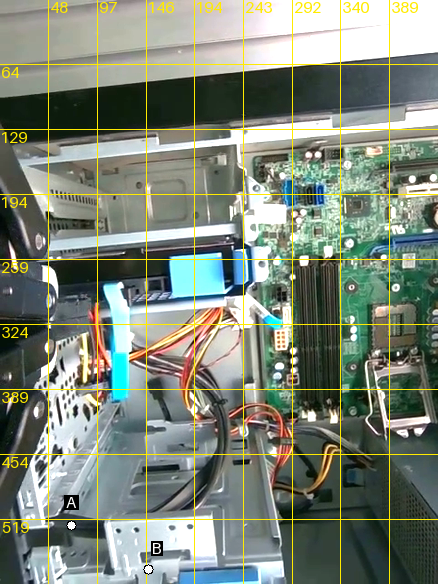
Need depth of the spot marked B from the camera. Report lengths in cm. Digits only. 20.3
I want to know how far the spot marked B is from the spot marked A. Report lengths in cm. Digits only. 5.3
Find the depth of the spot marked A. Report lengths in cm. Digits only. 21.5
